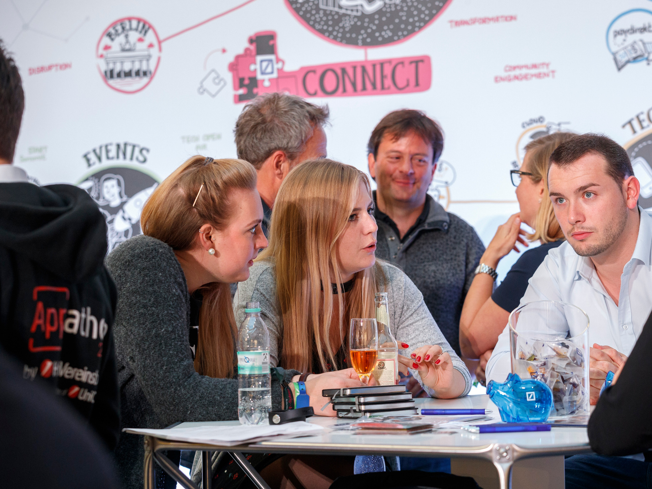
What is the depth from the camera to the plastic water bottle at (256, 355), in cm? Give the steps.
Opposite edges: (252, 301), (255, 424)
True span across the view: about 20.7 cm
Span in pixels = sqrt((255 - 252)^2 + (424 - 301)^2) = 123 px
Focal length: about 2250 px
Depth = focal length * true span / span in pixels = 2250 * 20.7 / 123 = 378.7 cm
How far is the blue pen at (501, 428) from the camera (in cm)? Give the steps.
Opposite edges: (462, 429), (551, 426)
True span across the view: about 14.4 cm
Span in pixels = sqrt((551 - 462)^2 + (429 - 426)^2) = 89 px
Depth = focal length * true span / span in pixels = 2250 * 14.4 / 89 = 364.0 cm
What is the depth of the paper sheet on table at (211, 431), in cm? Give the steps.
Opposite edges: (123, 430), (323, 430)
True span across the view: about 32.5 cm
Span in pixels = 323 - 123 = 200 px
Depth = focal length * true span / span in pixels = 2250 * 32.5 / 200 = 365.6 cm
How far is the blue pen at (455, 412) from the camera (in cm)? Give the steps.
Opposite edges: (419, 412), (490, 411)
True span across the view: about 12.1 cm
Span in pixels = sqrt((490 - 419)^2 + (412 - 411)^2) = 71 px
Depth = focal length * true span / span in pixels = 2250 * 12.1 / 71 = 383.5 cm
